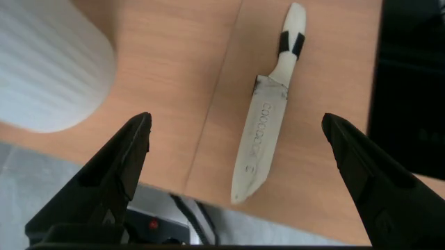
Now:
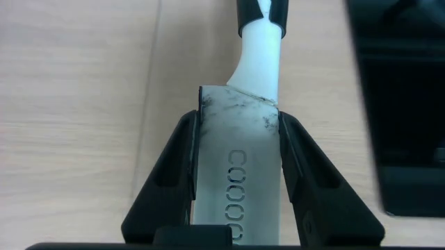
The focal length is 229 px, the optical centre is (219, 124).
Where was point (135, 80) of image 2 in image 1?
[218, 47]
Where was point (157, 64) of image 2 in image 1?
[234, 38]
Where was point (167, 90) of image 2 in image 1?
[238, 57]
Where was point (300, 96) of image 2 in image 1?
[328, 77]
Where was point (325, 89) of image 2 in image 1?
[348, 76]
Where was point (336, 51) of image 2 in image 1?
[364, 51]
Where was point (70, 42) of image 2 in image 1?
[180, 15]
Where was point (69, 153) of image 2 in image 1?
[172, 84]
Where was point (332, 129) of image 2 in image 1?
[345, 103]
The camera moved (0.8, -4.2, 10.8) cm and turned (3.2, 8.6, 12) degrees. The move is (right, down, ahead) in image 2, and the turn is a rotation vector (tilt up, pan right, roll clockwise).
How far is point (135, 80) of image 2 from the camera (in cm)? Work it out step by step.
In image 1: (218, 47)
Lens distortion: small
Corrected for the turn = (218, 47) rotated by (-3.2, -8.6, -12) degrees = (169, 65)
Disparity in x = 169 - 135 = 34 px
Pixels from centre = 169 - 219 = -50 px
Depth = (focal length * move right - pixels from centre * move ahead) / disparity = (229 * 0.8 - (-50) * 10.8) / 34 = (183.2 - (-540)) / 34 = 723.2 / 34 = 21.3 cm
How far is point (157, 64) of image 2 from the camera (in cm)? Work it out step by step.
In image 1: (234, 38)
Lens distortion: small
Corrected for the turn = (234, 38) rotated by (-3.2, -8.6, -12) degrees = (183, 54)
Disparity in x = 183 - 157 = 26 px
Pixels from centre = 183 - 219 = -36 px
Depth = (focal length * move right - pixels from centre * move ahead) / disparity = (229 * 0.8 - (-36) * 10.8) / 26 = (183.2 - (-388.8)) / 26 = 572 / 26 = 22.0 cm
